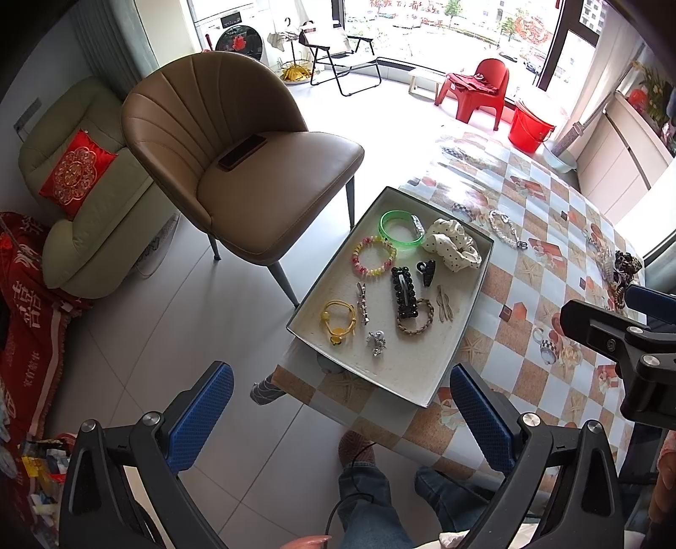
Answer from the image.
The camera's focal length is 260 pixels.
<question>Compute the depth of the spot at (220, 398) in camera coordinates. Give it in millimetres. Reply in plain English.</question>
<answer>From the viewpoint of this photo, the spot at (220, 398) is 96 mm away.</answer>
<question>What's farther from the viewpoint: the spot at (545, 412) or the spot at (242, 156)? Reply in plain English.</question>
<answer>As for the spot at (545, 412) and the spot at (242, 156), the farther away is the spot at (242, 156).</answer>
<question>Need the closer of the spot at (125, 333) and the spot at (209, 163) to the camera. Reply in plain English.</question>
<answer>Between the spot at (209, 163) and the spot at (125, 333), the nearer to the camera turns out to be the spot at (209, 163).</answer>
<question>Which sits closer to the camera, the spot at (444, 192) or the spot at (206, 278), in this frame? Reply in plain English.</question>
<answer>Comparing the spot at (444, 192) with the spot at (206, 278), the nearer to the camera is the spot at (444, 192).</answer>
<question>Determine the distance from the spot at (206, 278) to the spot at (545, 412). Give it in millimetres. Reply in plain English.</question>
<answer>The straight-line distance between the spot at (206, 278) and the spot at (545, 412) is 1213 mm.</answer>
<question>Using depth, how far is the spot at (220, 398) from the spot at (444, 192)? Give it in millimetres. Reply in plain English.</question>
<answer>The spot at (220, 398) and the spot at (444, 192) sit about 506 mm from each other.</answer>
